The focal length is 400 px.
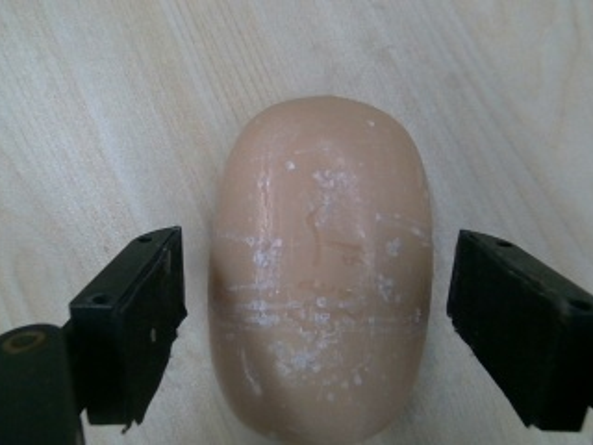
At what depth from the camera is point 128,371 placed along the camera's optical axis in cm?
6.5

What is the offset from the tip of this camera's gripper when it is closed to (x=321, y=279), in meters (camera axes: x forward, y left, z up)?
(-0.017, -0.002, -0.007)

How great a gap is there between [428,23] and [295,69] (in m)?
0.045

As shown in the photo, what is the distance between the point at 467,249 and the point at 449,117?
0.178ft

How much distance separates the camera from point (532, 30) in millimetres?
130

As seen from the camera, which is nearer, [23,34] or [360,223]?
[360,223]

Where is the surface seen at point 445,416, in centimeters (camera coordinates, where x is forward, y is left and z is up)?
(12.5, -4.5, -5.9)

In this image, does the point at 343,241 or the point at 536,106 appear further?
the point at 536,106

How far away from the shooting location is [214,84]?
123 millimetres

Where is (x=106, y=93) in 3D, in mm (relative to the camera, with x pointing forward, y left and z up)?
(120, 58, 40)

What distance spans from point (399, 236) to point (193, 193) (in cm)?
6.2

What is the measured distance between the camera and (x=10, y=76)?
118 mm

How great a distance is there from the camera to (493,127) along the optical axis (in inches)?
5.05

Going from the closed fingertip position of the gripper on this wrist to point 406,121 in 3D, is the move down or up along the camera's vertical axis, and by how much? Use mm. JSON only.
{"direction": "up", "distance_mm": 38}

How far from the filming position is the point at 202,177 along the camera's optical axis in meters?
0.122

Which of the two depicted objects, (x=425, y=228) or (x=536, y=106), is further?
(x=536, y=106)

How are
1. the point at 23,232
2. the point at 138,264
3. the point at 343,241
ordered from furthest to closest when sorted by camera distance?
1. the point at 23,232
2. the point at 343,241
3. the point at 138,264

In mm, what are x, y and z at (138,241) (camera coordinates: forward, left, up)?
(84, 34, -4)

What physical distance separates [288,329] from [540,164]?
96mm

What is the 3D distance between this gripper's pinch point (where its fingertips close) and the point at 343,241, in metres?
0.018

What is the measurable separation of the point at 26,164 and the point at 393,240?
0.109 meters

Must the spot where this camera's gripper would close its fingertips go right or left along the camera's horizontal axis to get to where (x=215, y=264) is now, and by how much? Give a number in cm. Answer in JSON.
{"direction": "left", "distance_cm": 2.4}

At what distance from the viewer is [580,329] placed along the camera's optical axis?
0.064 m

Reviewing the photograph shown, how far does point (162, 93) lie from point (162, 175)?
0.025 meters

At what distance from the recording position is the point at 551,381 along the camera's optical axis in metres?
0.067

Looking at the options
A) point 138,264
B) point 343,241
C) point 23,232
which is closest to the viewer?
point 138,264

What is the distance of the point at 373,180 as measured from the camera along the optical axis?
3.95 inches
